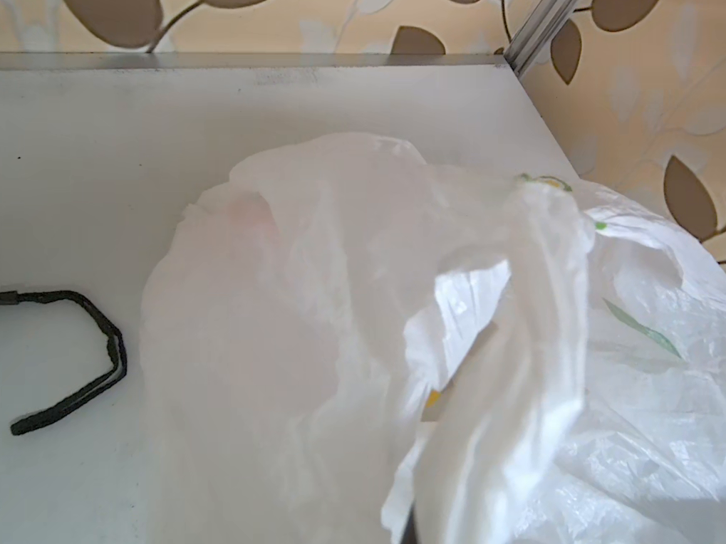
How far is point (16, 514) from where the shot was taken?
1.025 feet

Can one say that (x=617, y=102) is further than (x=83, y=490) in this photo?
Yes

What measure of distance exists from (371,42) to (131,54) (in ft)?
0.846

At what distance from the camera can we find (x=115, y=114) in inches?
16.99

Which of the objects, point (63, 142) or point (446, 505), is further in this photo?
point (63, 142)

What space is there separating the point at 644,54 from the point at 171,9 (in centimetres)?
55.8

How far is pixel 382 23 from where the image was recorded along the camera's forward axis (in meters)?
0.563

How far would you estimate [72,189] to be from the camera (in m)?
0.395

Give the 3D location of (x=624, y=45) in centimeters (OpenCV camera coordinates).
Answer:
(36.0, -29.3, 57.8)

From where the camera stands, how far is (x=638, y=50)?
56.3 cm

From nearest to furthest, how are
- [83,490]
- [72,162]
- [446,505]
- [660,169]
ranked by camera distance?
[446,505] < [83,490] < [72,162] < [660,169]

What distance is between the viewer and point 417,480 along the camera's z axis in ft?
0.247

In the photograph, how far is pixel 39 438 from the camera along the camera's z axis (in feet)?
1.079

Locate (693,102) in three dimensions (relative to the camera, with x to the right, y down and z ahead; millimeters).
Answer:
(420, -200, 521)

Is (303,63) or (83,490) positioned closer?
(83,490)

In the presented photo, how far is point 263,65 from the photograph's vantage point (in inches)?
20.69

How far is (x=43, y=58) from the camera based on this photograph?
44.5 cm

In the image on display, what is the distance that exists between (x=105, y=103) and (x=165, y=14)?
9.9 centimetres

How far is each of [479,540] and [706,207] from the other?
2.120ft

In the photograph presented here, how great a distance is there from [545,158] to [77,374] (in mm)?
539

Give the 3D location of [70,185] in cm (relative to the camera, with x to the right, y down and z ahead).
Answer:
(-20.9, -6.2, 39.6)

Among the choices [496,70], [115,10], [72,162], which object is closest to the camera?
[72,162]
